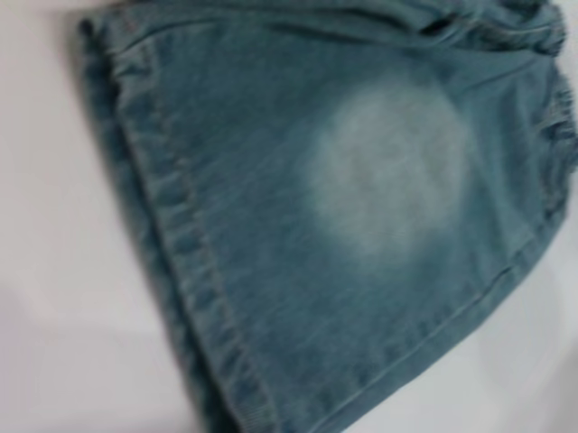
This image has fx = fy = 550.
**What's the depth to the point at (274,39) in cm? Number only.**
23.2

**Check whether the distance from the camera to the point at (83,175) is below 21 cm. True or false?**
true

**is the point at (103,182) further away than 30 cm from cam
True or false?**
false

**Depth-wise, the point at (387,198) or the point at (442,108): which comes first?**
point at (387,198)

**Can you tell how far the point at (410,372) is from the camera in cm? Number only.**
27.9

